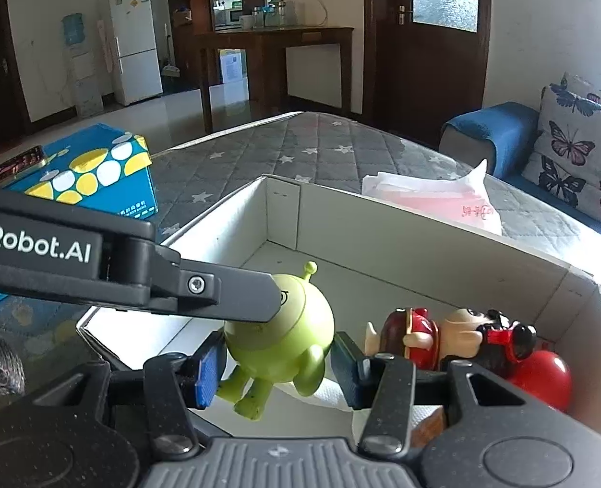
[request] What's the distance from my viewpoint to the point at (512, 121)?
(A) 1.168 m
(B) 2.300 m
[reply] (A) 1.168 m
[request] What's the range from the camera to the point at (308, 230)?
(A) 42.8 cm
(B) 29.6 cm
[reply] (B) 29.6 cm
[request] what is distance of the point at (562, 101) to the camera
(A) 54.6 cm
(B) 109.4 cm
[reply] (B) 109.4 cm
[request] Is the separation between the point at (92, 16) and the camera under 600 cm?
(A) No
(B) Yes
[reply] (B) Yes
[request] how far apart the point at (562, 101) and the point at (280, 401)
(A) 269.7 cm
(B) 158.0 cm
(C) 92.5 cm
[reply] (B) 158.0 cm
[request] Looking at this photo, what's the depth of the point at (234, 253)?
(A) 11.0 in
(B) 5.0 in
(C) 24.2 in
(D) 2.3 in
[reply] (A) 11.0 in
